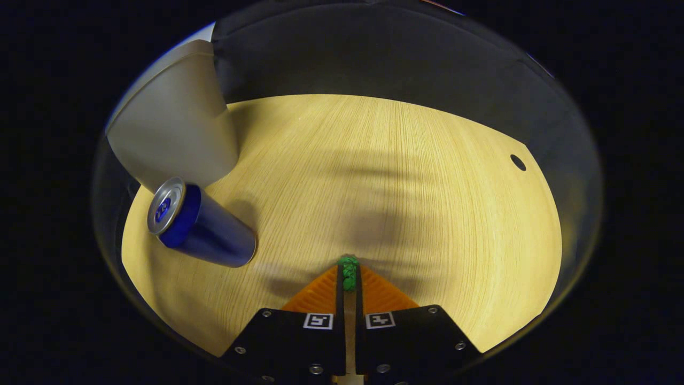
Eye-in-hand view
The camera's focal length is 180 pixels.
**Work out how far pixel column 230, row 167 is from the camera's viewpoint.
1. 39.9 inches
2. 8.4 inches
3. 18.3 inches
4. 87.0 inches**
2

**dist pixel column 367, row 137 to pixel column 396, row 128?
1. 2.5 inches
2. 4.5 inches**
1

**How far does pixel column 361, row 166 lie from the point of view of this shot?
1. 8.5 inches
2. 35.0 inches
3. 17.2 inches**
1

**When you look at this picture and think about how far things are from the camera, which would you say is nearer, pixel column 396, row 128 or pixel column 404, row 251?
1. pixel column 396, row 128
2. pixel column 404, row 251**
2

**How much deeper does pixel column 367, row 137 sit in the image than pixel column 488, row 227?
1. 3.3 inches
2. 4.7 inches
3. 6.9 inches**
1

**Would pixel column 480, row 143 be more than 4 inches from the camera in this shot?
1. Yes
2. No**
1

